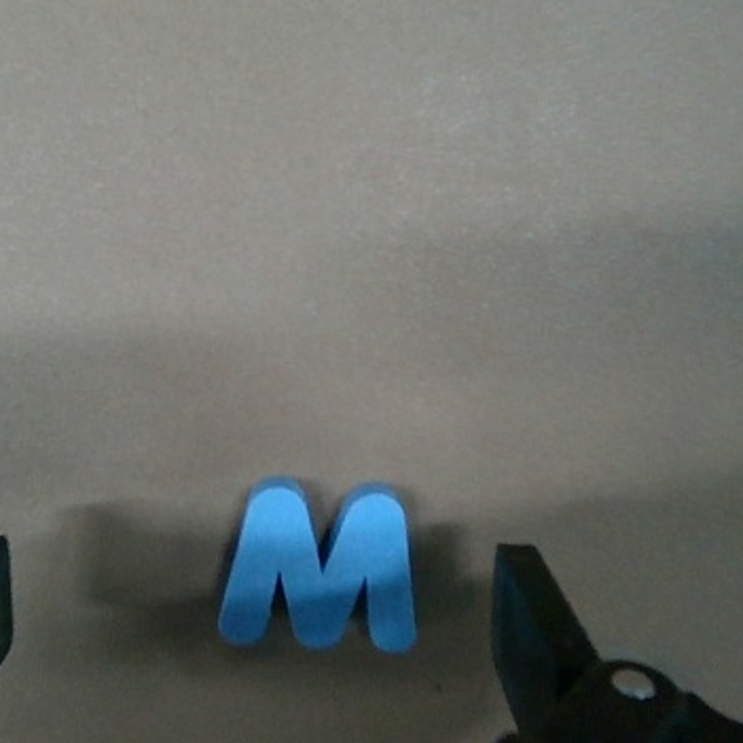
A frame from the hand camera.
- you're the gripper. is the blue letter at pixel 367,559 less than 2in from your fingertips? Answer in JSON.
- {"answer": true}
